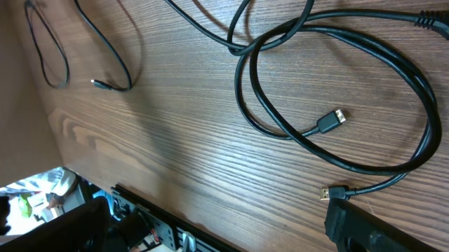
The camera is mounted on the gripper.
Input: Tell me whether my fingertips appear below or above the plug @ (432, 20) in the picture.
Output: below
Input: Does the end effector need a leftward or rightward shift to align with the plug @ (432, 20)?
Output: right
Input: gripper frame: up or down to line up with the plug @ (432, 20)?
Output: up
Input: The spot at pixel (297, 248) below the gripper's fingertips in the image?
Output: yes
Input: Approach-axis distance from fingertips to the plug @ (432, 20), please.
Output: 0.099 meters
